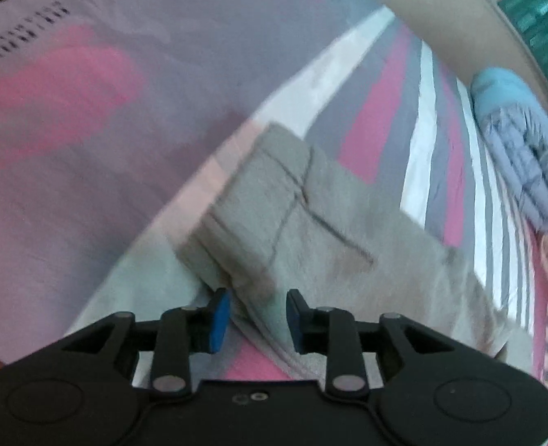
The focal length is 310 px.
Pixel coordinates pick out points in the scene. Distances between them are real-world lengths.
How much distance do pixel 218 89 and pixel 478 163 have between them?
0.73m

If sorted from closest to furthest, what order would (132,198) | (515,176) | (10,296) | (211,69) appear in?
(10,296), (132,198), (211,69), (515,176)

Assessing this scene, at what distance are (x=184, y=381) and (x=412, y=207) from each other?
0.40 metres

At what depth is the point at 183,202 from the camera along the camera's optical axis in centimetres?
22.4

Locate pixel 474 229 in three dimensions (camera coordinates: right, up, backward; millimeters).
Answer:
(394, -12, -503)

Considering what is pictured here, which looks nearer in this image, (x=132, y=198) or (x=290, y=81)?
(x=132, y=198)

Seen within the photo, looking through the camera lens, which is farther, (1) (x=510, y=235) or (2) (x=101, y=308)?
(1) (x=510, y=235)

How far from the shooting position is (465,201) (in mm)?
520

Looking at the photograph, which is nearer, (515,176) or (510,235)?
(510,235)

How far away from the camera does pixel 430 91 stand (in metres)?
0.67

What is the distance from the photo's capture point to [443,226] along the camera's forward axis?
42.8 centimetres

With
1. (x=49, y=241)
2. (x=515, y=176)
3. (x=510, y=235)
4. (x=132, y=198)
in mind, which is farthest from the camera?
(x=515, y=176)

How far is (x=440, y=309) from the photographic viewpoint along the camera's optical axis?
32.5cm

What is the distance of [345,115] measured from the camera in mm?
390

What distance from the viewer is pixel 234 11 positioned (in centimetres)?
36.3

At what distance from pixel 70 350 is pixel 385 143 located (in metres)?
0.45

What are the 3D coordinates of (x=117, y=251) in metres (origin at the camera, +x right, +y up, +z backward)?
(-0.105, -0.019, -0.186)

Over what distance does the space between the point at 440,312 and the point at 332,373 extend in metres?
0.33

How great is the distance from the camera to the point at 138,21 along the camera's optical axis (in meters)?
0.27

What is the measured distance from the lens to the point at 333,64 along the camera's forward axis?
0.44 meters

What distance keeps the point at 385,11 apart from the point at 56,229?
121.5cm

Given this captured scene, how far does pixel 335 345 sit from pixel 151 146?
0.21m

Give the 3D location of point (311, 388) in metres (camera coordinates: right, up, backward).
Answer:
(0.009, -0.037, -0.061)
